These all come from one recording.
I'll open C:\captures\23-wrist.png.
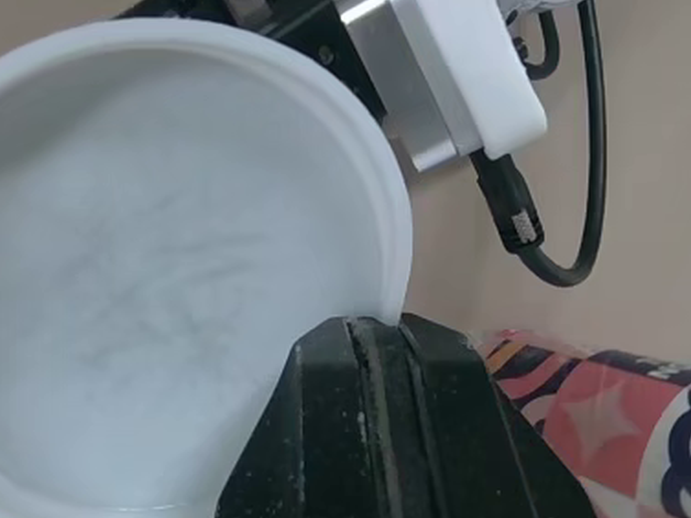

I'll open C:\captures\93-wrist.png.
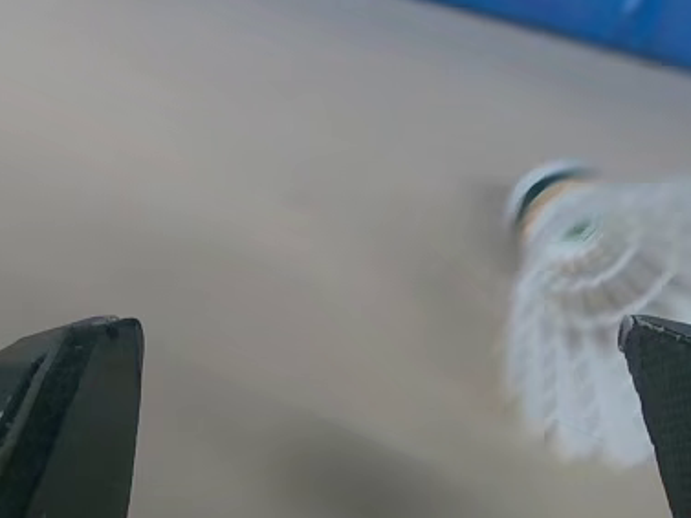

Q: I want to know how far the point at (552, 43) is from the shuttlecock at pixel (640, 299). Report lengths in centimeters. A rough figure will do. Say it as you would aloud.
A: nineteen centimetres
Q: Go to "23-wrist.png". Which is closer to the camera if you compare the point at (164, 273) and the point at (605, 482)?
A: the point at (164, 273)
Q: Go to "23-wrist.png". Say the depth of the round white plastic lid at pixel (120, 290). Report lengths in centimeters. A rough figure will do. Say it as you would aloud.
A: ten centimetres
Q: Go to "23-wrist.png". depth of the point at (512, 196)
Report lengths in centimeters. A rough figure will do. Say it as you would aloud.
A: twenty centimetres
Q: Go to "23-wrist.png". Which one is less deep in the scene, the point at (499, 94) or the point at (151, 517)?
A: the point at (151, 517)
